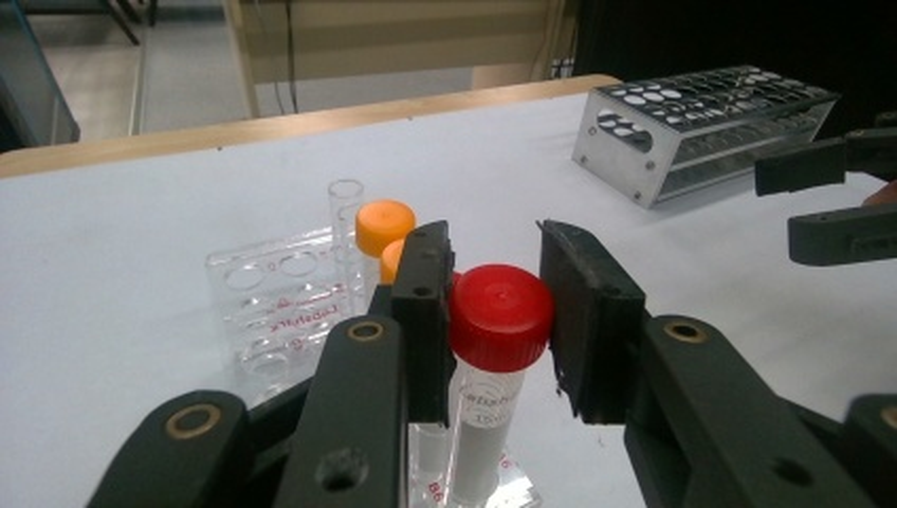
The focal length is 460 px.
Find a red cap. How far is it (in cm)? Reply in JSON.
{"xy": [500, 301], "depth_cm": 9.8}
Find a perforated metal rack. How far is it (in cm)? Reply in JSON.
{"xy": [678, 132], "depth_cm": 35.8}
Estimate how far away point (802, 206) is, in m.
0.42
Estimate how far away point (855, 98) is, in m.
0.90
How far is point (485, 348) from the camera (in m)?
0.09
